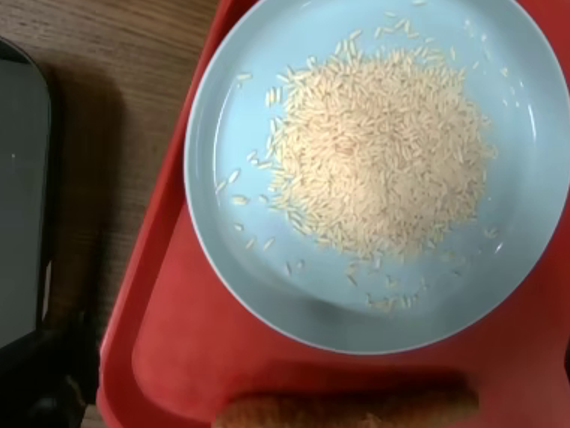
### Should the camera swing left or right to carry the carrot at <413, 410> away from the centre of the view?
Left.

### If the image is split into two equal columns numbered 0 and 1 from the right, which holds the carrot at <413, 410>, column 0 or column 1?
Column 0.

